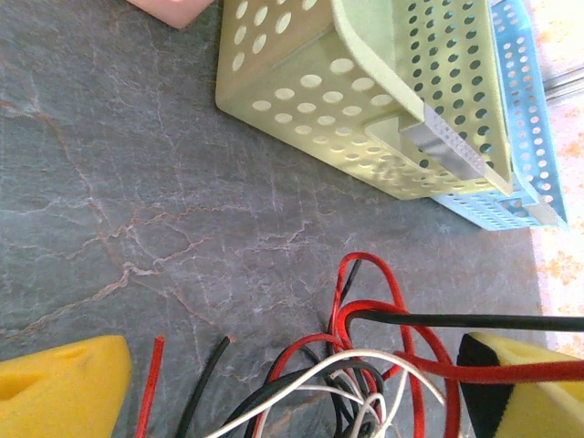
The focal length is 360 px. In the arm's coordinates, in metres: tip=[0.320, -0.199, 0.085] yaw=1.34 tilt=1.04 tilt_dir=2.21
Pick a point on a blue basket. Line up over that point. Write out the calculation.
Blue basket: pixel (534, 204)
Going straight down, the gripper lands at: (159, 341)
Gap right in the picture ~ 0.276 m
Gap up in the picture ~ 0.097 m
Picture right, in the arm's axes = (cos(yaw), sin(yaw)) = (cos(1.34), sin(1.34)) = (0.229, 0.973)
Picture up, in the arm's axes = (-sin(yaw), cos(yaw)) = (-0.973, 0.229)
Move = gap right * picture right + gap up * picture up = 0.276 * (0.229, 0.973) + 0.097 * (-0.973, 0.229) = (-0.031, 0.291) m
Target = tip + move = (0.320, -0.199) + (-0.031, 0.291) = (0.289, 0.092) m
Length of the move = sqrt((-0.031)**2 + 0.291**2) = 0.293 m
Lined up before the move (within 0.02 m)? 0.293 >= 0.02, so no
